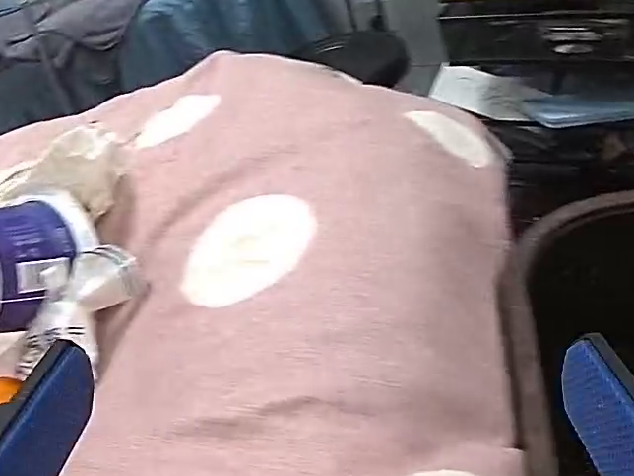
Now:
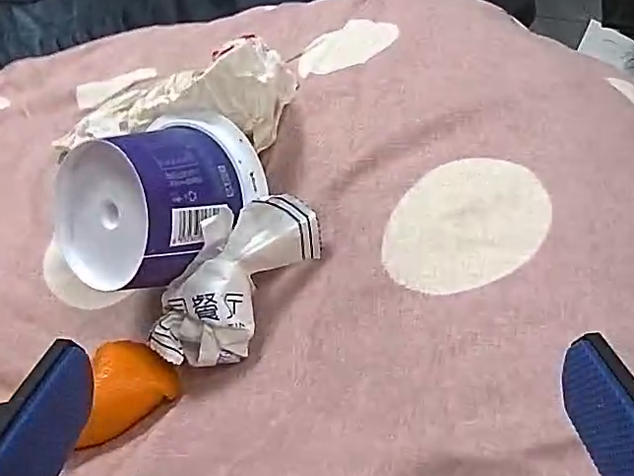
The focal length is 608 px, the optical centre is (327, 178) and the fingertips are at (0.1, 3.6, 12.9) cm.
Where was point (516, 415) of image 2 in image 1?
[259, 386]
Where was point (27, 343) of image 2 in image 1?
out of view
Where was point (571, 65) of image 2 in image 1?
[369, 106]
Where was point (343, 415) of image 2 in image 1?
[143, 405]
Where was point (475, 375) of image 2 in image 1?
[236, 361]
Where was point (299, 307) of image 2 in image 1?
[129, 333]
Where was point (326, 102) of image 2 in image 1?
[153, 168]
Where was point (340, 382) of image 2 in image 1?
[145, 382]
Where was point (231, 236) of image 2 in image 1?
[70, 282]
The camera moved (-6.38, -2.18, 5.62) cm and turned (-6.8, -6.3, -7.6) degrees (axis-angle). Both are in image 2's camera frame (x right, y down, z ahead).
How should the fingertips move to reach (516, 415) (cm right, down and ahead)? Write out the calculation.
Match in image 1: (259, 386)
Lens distortion: too large to triangulate
Depth ≈ 16.0 cm
Right of the camera ≈ 5.4 cm
Down from the camera ≈ 6.8 cm
From the fingertips = (right, down, depth) - fingertips = (5.4, 6.8, 16.0) - (0.1, 3.6, 12.9) = (5.3, 3.2, 3.1) cm
Between the fingers? no
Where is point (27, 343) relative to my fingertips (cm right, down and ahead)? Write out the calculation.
Match in image 1: out of view, so can't triangulate
Depth ≈ 26.8 cm
Right of the camera ≈ -15.0 cm
Down from the camera ≈ 8.2 cm
From the fingertips = (right, down, depth) - fingertips = (-15.0, 8.2, 26.8) - (0.1, 3.6, 12.9) = (-15.1, 4.6, 13.9) cm
Between the fingers? no
